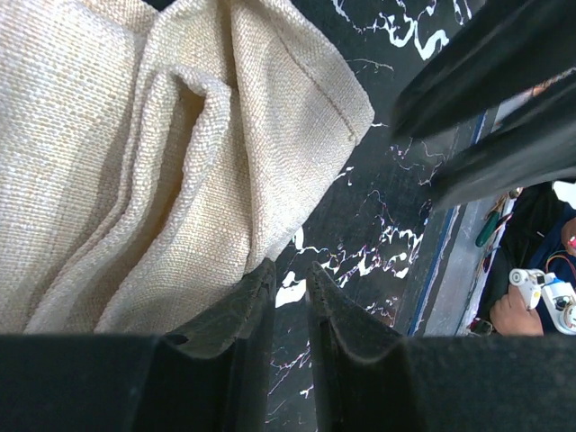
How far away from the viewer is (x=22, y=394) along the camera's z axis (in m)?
0.030

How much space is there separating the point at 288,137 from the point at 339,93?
2.2 cm

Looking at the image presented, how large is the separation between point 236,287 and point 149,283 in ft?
0.077

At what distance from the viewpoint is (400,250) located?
291mm

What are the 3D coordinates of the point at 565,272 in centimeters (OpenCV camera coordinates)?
(70.1, 14.2, 95.8)

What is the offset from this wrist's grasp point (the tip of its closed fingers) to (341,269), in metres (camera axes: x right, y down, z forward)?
(0.030, 0.011, 0.070)

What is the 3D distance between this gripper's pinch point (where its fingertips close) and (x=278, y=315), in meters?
0.041

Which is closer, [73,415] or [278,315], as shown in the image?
[73,415]

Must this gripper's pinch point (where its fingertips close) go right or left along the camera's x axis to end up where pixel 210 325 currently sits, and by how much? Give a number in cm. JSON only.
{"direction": "left", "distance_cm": 1.7}

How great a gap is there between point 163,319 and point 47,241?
0.040 metres

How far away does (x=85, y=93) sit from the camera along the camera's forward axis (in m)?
0.078

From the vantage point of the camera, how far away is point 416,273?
13.53 inches

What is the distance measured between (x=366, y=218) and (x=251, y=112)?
139mm

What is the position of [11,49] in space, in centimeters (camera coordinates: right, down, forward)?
(-4.7, -2.8, 6.6)

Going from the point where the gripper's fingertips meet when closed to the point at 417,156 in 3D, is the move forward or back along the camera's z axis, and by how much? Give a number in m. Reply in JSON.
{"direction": "forward", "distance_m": 0.112}

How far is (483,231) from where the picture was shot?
55.7 cm

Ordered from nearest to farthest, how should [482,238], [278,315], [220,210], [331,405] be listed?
[331,405]
[220,210]
[278,315]
[482,238]

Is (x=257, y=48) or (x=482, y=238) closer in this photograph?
(x=257, y=48)

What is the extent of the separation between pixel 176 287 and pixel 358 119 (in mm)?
78

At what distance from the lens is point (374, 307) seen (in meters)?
0.284

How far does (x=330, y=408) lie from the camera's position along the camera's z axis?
6.9 centimetres

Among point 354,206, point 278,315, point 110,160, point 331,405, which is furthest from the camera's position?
point 354,206

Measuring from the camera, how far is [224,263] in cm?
11.7

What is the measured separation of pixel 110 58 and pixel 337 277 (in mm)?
168

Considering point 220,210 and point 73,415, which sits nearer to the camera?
point 73,415

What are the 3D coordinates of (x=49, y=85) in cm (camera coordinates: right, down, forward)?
(-4.4, -2.4, 7.2)

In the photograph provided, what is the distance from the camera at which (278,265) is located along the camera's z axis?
0.551ft
